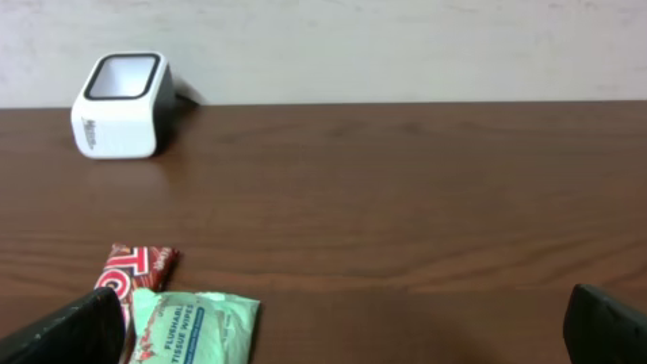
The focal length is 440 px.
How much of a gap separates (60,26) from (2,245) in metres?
0.316

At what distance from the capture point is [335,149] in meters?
0.490

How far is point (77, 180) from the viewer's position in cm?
45.9

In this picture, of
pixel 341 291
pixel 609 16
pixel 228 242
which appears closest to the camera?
pixel 341 291

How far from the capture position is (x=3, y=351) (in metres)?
0.069

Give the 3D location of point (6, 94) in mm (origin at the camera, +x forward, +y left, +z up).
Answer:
(610, 436, 121)

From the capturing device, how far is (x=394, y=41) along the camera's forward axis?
0.553 m

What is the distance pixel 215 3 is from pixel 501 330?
475mm

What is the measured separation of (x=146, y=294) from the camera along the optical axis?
27.6 cm

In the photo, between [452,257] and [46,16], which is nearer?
[452,257]

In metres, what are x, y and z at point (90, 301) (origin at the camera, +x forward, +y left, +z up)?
(0.087, 0.045, -0.023)

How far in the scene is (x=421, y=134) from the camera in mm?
514

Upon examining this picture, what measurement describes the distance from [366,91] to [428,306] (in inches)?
14.00

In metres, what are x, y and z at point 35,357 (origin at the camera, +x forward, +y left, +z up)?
(0.070, 0.045, -0.027)

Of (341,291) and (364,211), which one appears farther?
(364,211)

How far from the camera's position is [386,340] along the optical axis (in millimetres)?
282

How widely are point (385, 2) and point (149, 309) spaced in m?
0.433

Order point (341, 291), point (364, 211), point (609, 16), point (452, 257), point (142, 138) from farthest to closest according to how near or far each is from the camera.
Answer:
point (609, 16) > point (142, 138) > point (364, 211) > point (452, 257) > point (341, 291)

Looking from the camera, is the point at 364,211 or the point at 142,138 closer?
the point at 364,211

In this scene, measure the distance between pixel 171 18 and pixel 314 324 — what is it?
434 mm

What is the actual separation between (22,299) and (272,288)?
18.1 cm

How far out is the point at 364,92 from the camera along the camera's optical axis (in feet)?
1.935

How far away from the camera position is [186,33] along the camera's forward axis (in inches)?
21.94
